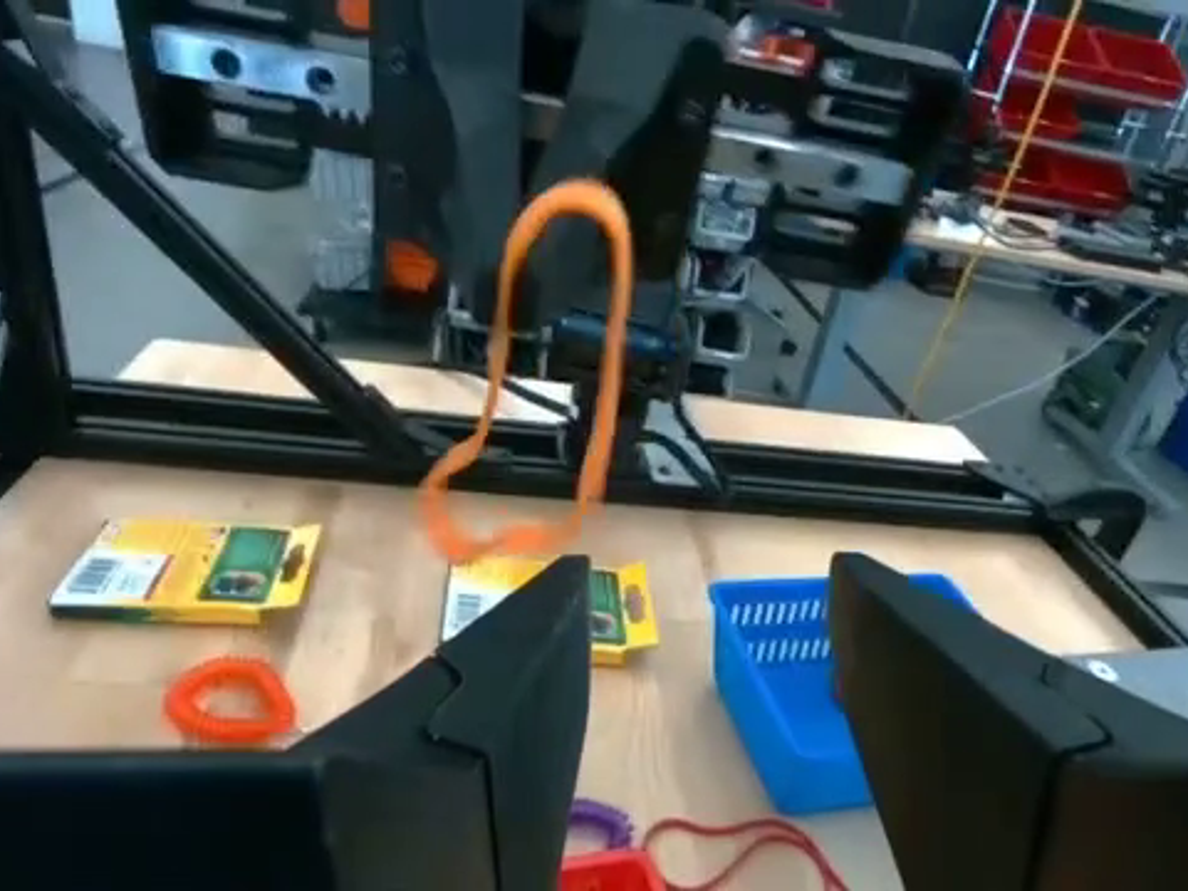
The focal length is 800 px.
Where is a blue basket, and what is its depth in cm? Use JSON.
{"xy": [770, 619], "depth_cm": 44.2}
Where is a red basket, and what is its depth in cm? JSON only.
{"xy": [1147, 73], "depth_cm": 373.7}
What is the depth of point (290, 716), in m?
0.364
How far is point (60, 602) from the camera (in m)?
0.387
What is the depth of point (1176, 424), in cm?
301.1
